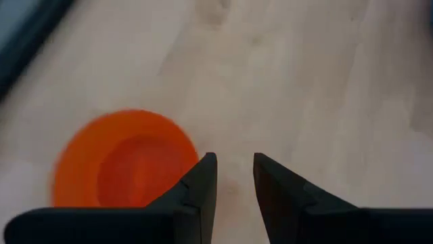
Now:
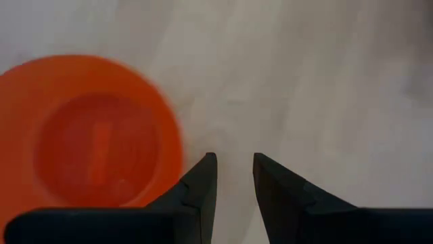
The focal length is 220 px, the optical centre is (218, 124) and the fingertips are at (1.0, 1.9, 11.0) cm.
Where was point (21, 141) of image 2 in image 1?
[89, 172]
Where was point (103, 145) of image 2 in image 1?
[144, 174]
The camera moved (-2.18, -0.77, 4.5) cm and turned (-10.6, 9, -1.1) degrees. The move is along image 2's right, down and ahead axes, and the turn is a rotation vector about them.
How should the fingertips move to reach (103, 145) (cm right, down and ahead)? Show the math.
In image 1: (144, 174)
Lens distortion: small
Corrected for the turn = (144, 174) rotated by (10.6, -9, 1.1) degrees = (105, 133)
Disparity in y = 133 − 145 = -12 px
Pixels from centre = 133 − 124 = 9 px
Depth = (focal length × move down − pixels from centre × move ahead) / disparity = (220 × (-0.77) − 9 × 4.5) / (-12) = (-169.4 − 40.5) / (-12) = -209.9 / (-12) = 17.5 cm
Right of the camera = (x − centre x) × depth / focal length = (103 − 218) × 17.5 / 220 = -9.1 cm
Down from the camera = (y − centre y) × depth / focal length = (145 − 124) × 17.5 / 220 = 1.7 cm
From the fingertips = (right, down, depth) − fingertips = (-9.1, 1.7, 17.5) − (1.0, 1.9, 11.0) = (-10.1, -0.2, 6.5) cm
Is that point where the fingertips would close? no
